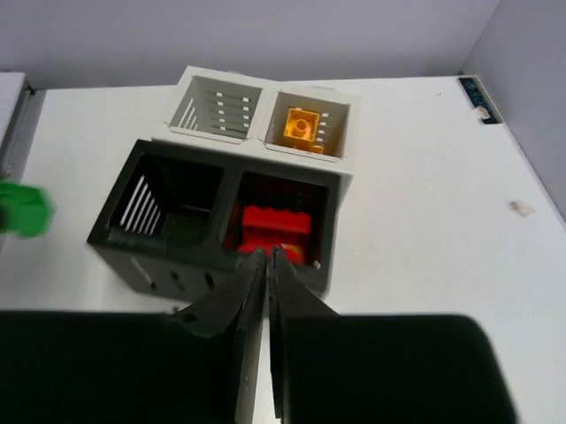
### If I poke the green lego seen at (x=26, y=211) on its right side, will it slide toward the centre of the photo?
no

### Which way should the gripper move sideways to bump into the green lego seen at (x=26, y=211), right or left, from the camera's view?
left

